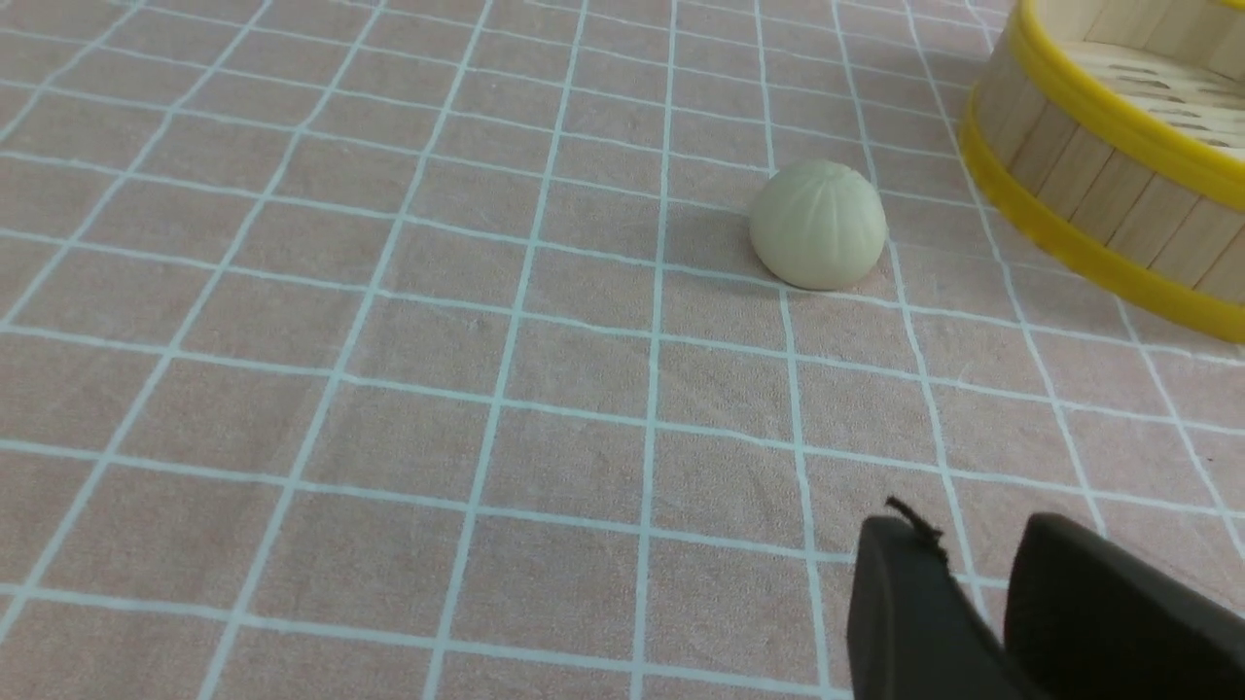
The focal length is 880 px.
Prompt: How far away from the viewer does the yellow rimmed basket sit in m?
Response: 0.342 m

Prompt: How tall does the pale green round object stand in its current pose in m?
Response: 0.038 m

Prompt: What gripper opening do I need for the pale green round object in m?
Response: 0.050 m

